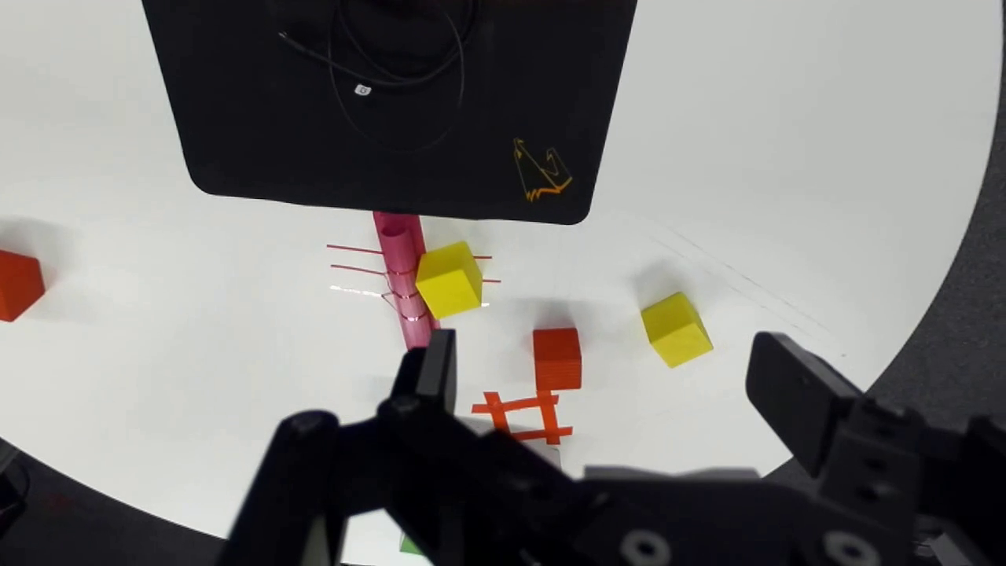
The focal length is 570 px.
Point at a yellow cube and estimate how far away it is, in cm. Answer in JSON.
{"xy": [449, 278], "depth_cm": 52.5}
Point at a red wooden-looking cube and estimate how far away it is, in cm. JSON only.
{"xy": [558, 359], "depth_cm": 59.9}
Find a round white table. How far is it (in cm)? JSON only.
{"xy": [786, 118], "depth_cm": 48.0}
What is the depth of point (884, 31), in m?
0.438
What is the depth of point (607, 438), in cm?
75.5
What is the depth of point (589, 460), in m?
0.786
